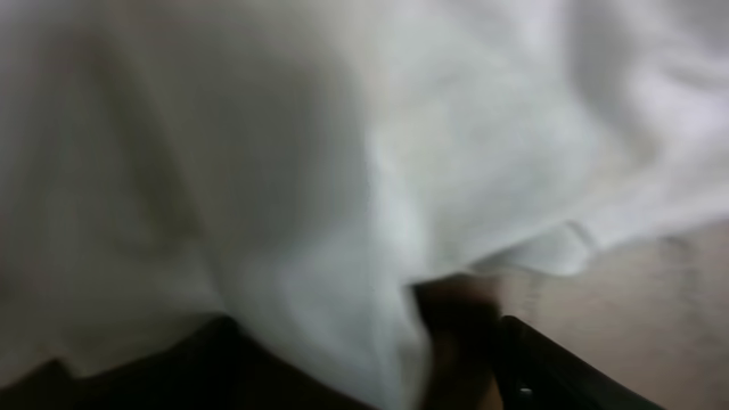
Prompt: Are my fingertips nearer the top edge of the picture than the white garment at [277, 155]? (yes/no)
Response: no

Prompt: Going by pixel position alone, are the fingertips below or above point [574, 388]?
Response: above

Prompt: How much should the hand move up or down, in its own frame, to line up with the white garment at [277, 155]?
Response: 0.043 m up

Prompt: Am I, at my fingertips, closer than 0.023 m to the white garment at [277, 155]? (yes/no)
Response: no

